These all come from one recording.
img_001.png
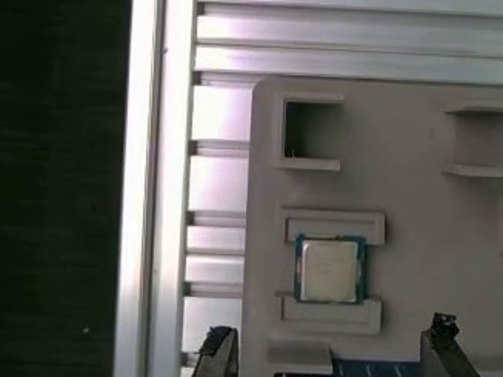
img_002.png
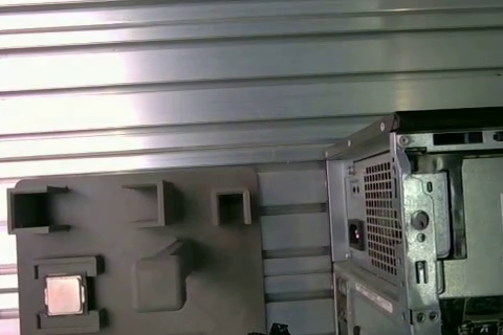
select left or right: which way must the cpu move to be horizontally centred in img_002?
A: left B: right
B

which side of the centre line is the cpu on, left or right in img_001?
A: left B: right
B

